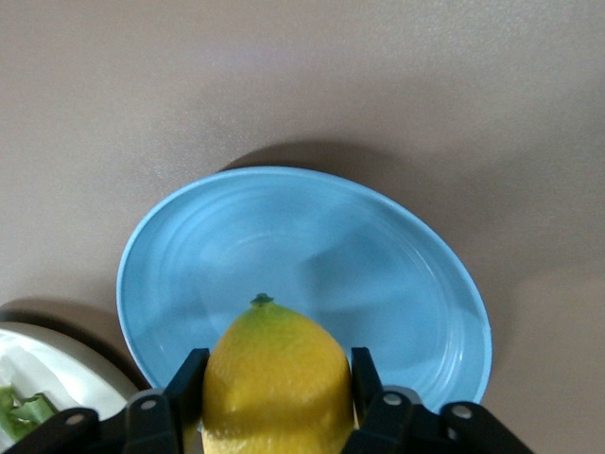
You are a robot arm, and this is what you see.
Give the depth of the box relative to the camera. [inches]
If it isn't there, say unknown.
unknown
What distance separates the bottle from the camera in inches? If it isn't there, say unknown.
unknown
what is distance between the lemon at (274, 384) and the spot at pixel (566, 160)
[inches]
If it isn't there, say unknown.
5.9
